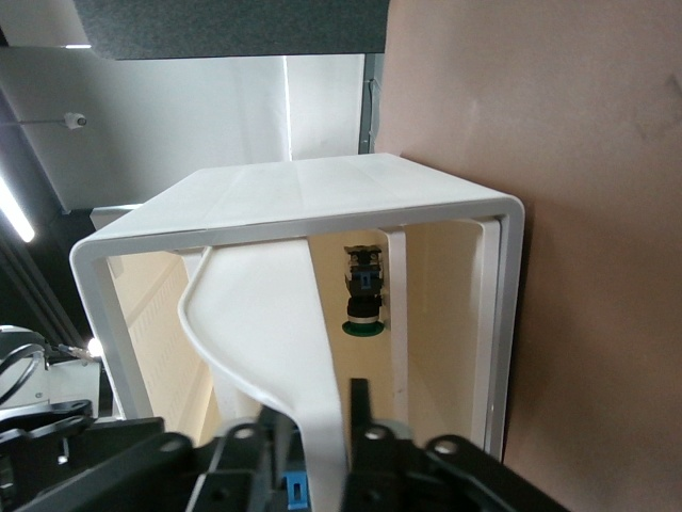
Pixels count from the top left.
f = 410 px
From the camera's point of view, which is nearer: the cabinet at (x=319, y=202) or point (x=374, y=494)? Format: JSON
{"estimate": "point (x=374, y=494)"}
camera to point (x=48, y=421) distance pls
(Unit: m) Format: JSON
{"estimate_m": 0.267}
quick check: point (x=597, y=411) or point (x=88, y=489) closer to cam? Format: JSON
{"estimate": "point (x=88, y=489)"}
